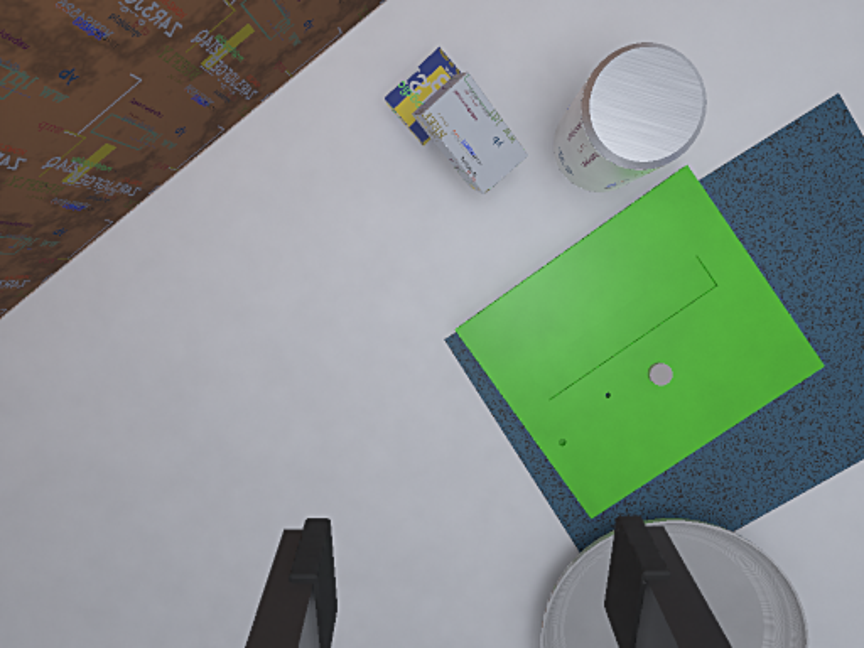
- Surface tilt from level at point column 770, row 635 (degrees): 22 degrees
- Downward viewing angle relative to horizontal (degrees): 84 degrees
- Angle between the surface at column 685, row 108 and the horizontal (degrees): 0 degrees
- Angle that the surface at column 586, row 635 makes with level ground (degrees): 0 degrees
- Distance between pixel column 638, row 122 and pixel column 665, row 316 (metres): 0.17 m
